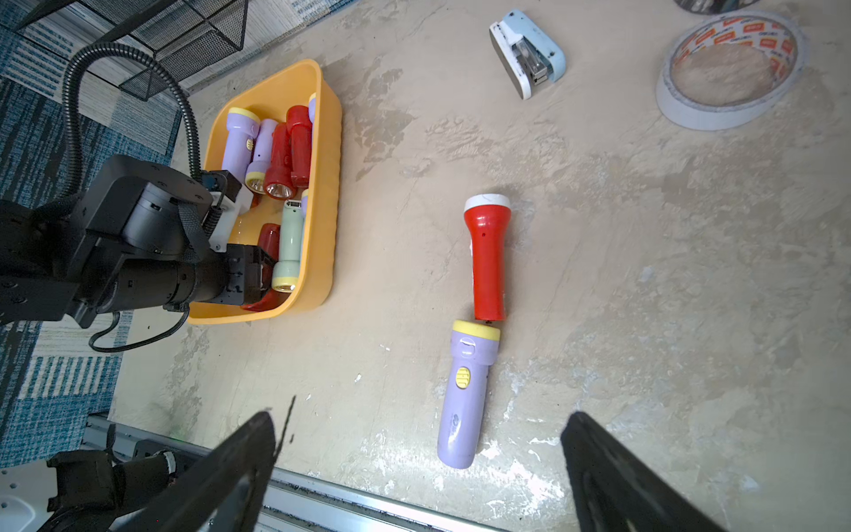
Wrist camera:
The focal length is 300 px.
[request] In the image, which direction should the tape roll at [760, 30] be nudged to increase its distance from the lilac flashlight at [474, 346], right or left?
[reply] right
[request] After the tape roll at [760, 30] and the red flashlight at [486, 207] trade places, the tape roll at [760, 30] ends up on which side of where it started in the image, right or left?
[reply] left
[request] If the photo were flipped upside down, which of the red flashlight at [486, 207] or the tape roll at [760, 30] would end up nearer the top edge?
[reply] the red flashlight
